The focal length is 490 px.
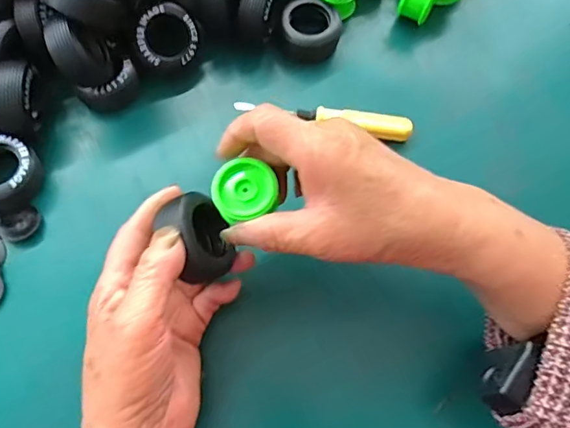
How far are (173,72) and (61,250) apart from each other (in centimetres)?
15.6

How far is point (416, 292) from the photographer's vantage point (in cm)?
33.5

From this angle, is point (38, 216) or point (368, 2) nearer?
point (38, 216)

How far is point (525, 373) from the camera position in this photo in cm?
23.9

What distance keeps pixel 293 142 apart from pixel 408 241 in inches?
2.76

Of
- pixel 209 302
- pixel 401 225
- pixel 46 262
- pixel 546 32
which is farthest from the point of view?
pixel 546 32

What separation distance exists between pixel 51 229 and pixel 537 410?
0.296 meters

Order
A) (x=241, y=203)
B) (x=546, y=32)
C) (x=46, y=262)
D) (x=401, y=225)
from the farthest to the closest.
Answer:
(x=546, y=32)
(x=46, y=262)
(x=241, y=203)
(x=401, y=225)

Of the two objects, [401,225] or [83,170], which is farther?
[83,170]

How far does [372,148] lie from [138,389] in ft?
0.506

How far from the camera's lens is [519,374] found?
0.239 m

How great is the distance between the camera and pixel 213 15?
1.161 feet

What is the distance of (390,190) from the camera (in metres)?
0.232

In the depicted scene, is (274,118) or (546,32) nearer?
(274,118)

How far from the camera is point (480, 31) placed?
402mm

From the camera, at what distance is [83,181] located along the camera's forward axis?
13.37 inches

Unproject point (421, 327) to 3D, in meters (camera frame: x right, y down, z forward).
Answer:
(0.090, 0.075, 0.336)

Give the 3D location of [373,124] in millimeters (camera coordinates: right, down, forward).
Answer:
(62, -63, 348)

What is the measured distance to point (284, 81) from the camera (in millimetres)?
389

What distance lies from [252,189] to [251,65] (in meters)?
0.157

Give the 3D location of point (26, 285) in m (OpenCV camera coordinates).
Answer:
(-0.167, 0.046, 0.311)

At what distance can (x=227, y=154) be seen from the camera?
261 millimetres

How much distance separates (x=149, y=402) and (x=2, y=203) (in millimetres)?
178
